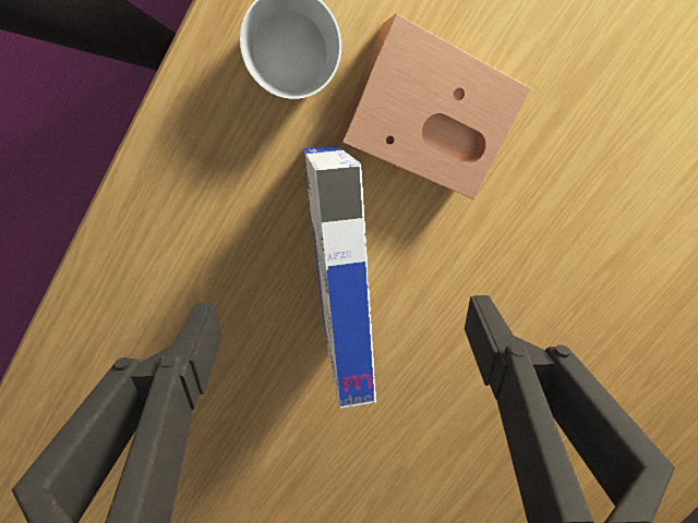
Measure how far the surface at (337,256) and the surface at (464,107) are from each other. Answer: 5.1 in
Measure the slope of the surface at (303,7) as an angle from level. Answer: 82 deg
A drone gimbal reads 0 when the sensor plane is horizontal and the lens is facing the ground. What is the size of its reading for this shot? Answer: 22 deg
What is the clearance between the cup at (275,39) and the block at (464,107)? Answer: 0.8 in
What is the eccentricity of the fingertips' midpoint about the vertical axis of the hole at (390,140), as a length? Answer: 3.0 in
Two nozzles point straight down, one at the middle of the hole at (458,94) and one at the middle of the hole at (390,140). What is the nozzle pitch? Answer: 2.0 in
